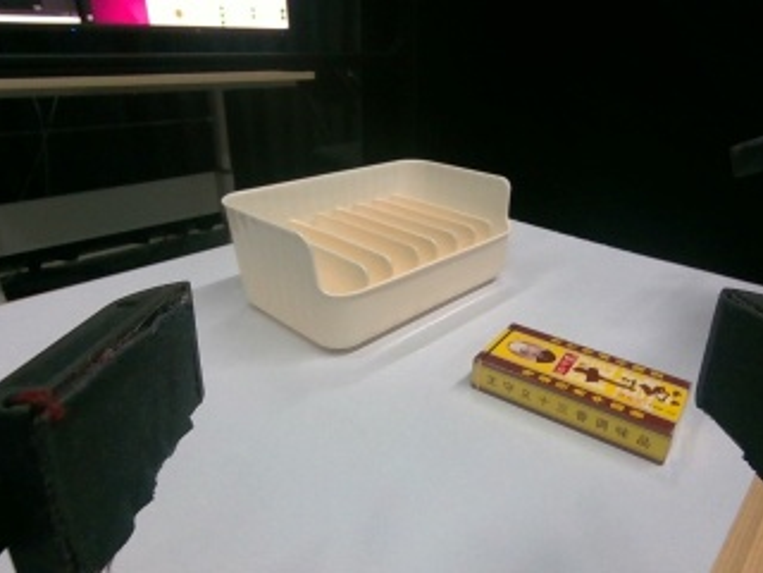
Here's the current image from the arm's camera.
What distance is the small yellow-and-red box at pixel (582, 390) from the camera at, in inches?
12.0 in, roughly.
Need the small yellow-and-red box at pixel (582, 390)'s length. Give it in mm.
Estimated 120 mm.
